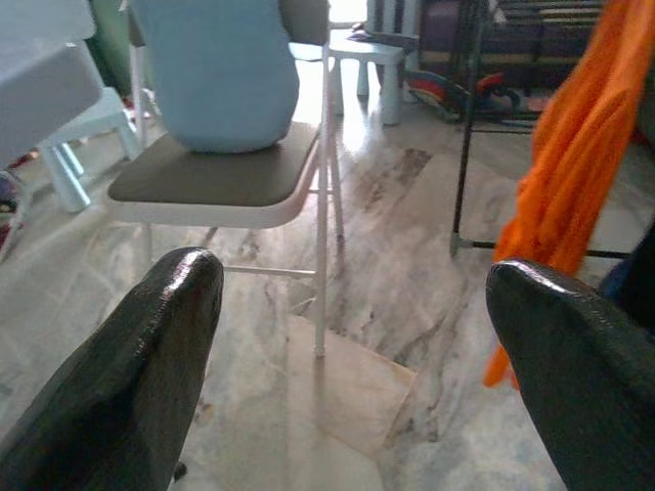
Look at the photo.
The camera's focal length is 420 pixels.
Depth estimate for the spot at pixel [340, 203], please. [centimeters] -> 105.4
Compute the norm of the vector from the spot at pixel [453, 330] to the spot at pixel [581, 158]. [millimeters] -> 538
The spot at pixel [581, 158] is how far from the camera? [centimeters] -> 45.5
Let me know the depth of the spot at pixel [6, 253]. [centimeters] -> 120.1
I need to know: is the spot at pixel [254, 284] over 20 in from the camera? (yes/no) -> yes
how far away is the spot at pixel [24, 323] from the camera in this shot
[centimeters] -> 100.2
